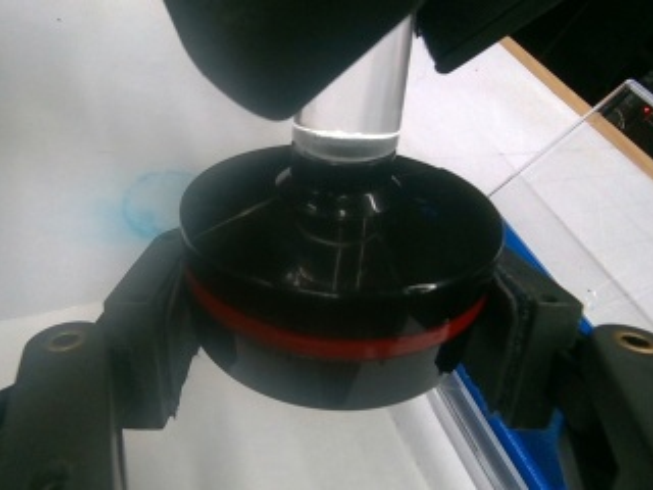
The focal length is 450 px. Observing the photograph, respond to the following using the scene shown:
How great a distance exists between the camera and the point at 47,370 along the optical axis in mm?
57

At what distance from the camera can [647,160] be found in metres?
0.223

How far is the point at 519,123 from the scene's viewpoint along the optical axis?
1.223 feet

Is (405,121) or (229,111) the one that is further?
(405,121)

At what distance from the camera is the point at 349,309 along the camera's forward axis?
0.064 m

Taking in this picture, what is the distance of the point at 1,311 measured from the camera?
13.8 cm

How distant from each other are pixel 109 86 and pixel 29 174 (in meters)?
0.077

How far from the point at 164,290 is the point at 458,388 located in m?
0.135

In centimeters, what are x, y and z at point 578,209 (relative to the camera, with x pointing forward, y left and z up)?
(31.6, -16.9, 2.4)

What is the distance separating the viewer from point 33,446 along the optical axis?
0.150ft

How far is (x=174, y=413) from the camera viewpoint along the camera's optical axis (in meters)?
0.072

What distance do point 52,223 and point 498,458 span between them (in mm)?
188

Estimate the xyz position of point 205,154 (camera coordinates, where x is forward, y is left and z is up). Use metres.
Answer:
(0.220, 0.062, 0.046)

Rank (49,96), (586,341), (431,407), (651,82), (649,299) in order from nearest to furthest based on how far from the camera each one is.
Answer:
1. (586,341)
2. (431,407)
3. (49,96)
4. (649,299)
5. (651,82)

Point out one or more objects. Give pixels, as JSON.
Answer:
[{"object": "red band", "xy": [343, 346]}, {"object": "faint blue ring stain", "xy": [156, 205]}]

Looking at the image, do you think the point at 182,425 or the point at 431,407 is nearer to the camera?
the point at 182,425

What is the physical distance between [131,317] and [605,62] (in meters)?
1.751

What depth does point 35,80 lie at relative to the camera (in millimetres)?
211
